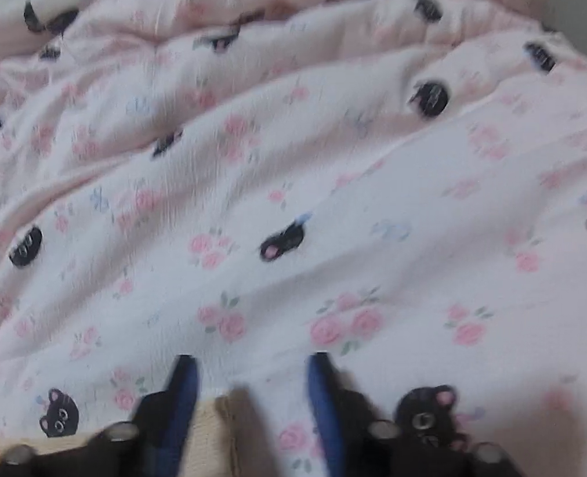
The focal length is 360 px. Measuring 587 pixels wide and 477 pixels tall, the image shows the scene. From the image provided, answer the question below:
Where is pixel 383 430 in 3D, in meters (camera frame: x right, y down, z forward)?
(0.022, 0.044, 0.074)

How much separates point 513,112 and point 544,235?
0.10 meters

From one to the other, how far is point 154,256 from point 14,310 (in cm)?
12.3

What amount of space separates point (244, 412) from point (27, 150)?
0.899 ft

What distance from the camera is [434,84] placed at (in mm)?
212

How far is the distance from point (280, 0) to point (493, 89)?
174 millimetres

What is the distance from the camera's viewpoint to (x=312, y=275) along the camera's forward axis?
14.9 cm

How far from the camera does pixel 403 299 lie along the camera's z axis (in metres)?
0.14

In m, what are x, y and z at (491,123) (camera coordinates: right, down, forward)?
(0.120, -0.071, 0.184)

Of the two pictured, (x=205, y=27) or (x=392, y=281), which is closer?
(x=392, y=281)

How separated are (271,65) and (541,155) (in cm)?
17.1

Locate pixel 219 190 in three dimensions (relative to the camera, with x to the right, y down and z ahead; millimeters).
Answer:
(-42, -28, 200)

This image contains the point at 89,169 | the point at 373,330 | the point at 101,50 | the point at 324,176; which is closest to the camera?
the point at 373,330

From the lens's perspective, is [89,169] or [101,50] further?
[101,50]

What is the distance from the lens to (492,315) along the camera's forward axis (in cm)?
12.3

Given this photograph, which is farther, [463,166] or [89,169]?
[89,169]

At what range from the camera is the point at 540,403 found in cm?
9.4

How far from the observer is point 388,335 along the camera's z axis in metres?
0.13

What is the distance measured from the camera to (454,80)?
0.698 feet

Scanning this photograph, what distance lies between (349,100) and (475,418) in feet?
0.58

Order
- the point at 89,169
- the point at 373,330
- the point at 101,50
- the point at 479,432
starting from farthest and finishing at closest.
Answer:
1. the point at 101,50
2. the point at 89,169
3. the point at 373,330
4. the point at 479,432

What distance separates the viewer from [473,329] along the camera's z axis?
0.12 m

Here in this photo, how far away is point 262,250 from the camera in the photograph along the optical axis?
0.520ft
